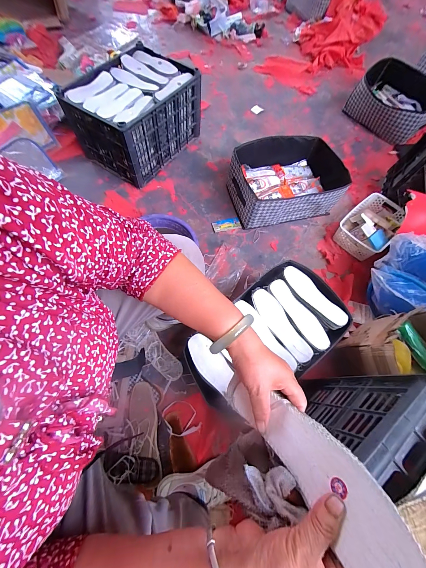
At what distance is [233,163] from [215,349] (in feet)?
2.880

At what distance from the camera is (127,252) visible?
0.301 m

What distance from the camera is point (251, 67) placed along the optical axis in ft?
5.118

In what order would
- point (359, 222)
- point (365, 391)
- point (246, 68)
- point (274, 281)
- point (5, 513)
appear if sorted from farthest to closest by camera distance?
point (246, 68) → point (359, 222) → point (274, 281) → point (365, 391) → point (5, 513)

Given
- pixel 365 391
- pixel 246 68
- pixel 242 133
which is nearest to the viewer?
pixel 365 391

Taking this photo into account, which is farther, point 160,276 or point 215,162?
point 215,162

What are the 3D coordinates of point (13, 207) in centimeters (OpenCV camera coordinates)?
(-15.3, -5.8, 17.8)

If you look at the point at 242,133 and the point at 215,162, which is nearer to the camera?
the point at 215,162

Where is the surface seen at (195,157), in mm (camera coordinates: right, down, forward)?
(-91, -648, 1190)

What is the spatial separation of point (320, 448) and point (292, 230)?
919mm

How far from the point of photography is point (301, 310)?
703 mm

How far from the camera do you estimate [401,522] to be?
17.9 centimetres

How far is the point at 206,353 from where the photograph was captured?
0.618m

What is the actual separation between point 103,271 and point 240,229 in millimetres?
802

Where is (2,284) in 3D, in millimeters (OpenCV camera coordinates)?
(-167, 0, 183)

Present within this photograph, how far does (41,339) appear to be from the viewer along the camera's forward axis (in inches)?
8.26

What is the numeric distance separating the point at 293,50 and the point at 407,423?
7.407 ft

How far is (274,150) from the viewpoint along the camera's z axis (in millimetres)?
1009

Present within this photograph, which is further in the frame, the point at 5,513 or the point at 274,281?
the point at 274,281

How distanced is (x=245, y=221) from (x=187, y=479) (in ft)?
2.906

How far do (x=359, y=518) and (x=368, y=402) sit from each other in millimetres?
278

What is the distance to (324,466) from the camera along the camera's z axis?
23.3cm

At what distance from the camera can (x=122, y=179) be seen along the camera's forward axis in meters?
1.096
